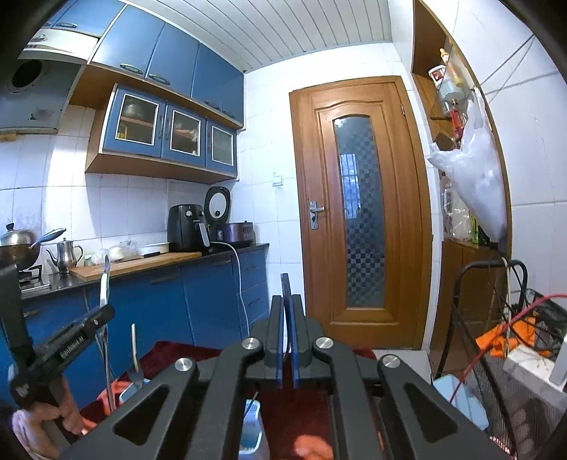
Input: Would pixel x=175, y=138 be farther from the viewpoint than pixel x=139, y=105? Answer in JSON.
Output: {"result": true}
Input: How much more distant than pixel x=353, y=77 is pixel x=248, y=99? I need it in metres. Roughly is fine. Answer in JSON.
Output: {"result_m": 0.36}
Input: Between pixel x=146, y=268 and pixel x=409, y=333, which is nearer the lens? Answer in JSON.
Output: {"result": "pixel x=146, y=268"}
